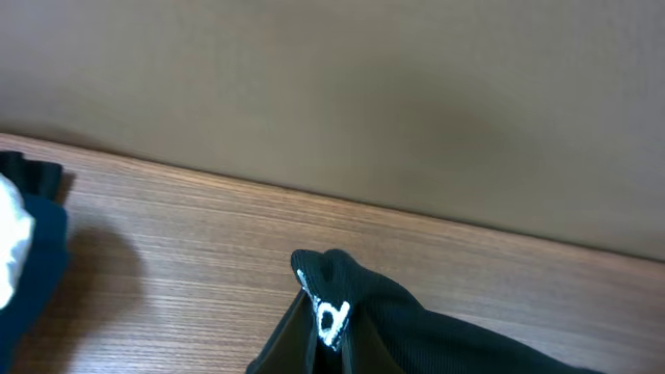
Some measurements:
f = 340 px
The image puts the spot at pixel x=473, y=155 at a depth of 268 mm.
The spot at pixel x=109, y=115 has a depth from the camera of 259 mm.
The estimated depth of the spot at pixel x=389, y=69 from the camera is 198 mm.
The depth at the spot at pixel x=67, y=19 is 184 mm.
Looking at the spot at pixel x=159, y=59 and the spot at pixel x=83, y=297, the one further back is the spot at pixel x=83, y=297.
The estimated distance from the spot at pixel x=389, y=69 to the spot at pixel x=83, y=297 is 278 mm.
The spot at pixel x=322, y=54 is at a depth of 193 mm.
